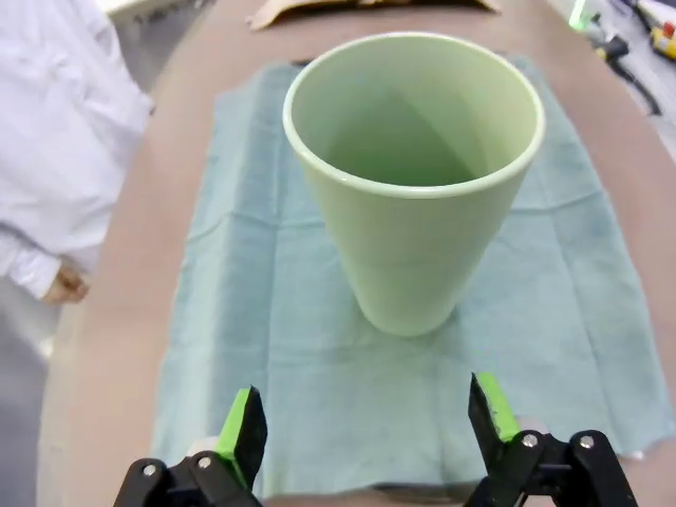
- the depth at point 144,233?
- about 32.3 centimetres
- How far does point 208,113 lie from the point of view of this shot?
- about 39.6 centimetres
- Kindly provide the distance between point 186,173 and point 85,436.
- about 26.0 centimetres
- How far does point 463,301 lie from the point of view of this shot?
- about 24.6 centimetres
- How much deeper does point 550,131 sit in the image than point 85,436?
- about 6.1 centimetres
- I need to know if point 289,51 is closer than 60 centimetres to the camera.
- yes
